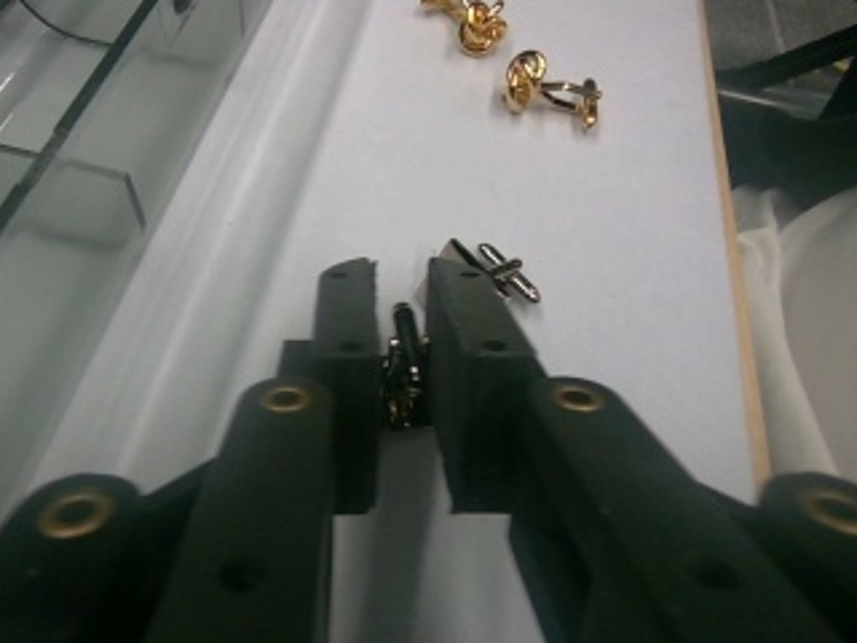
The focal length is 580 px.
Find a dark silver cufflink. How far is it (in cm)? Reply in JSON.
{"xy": [403, 365], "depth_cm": 9.9}
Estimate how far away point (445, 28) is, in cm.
16.7
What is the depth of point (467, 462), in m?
0.080
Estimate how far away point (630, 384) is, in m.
0.117
